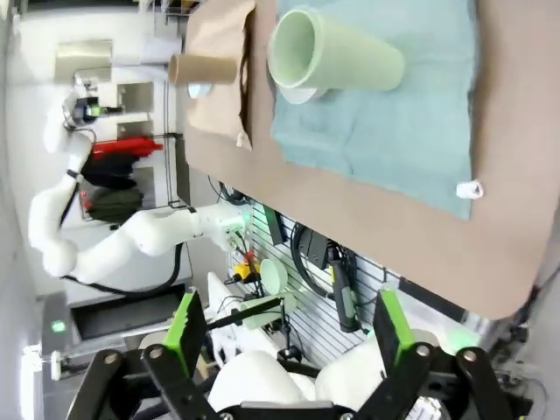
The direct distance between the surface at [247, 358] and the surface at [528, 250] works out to 0.40 meters.
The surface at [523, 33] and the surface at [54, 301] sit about 5.40 meters from each other.
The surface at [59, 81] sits 3.04 meters from the camera.
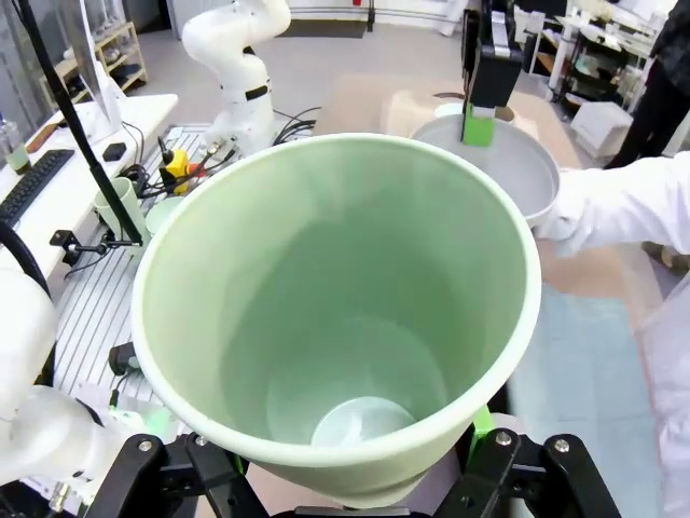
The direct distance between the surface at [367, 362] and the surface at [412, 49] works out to 3.74 meters.
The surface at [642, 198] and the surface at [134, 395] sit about 0.83 meters from each other.
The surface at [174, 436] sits 0.54 meters from the camera.
